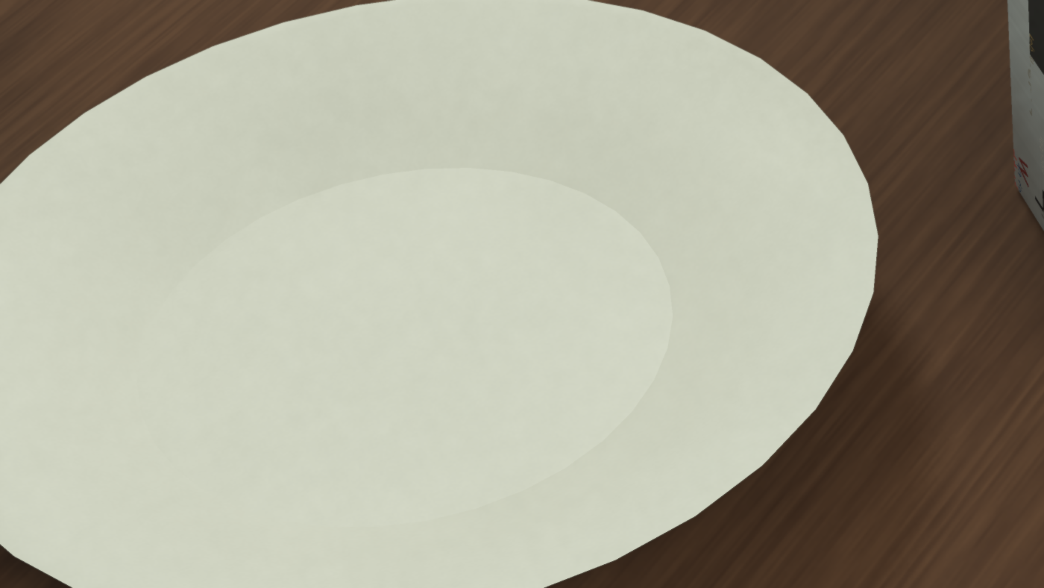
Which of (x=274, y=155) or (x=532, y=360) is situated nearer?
(x=532, y=360)

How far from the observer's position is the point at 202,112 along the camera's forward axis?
589 millimetres

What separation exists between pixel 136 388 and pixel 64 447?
0.025 m

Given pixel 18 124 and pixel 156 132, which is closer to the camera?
pixel 156 132

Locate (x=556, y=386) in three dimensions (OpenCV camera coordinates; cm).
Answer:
(0.6, 1.7, 52.5)

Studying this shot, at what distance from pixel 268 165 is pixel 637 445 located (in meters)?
0.121

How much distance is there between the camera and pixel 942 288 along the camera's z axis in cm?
53.7

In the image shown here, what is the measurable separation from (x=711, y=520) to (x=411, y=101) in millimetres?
134

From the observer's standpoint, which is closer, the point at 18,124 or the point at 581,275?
the point at 581,275

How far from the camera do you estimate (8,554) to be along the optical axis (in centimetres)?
51.8

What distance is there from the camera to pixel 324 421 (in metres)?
0.527

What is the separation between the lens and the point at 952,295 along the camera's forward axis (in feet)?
1.755

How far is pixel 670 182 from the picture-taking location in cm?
56.0

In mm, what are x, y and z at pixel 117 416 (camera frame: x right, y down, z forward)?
(-76, 23, 533)

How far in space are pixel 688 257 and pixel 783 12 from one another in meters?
0.091

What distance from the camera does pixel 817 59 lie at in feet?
1.965

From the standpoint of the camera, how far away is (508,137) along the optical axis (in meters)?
0.581
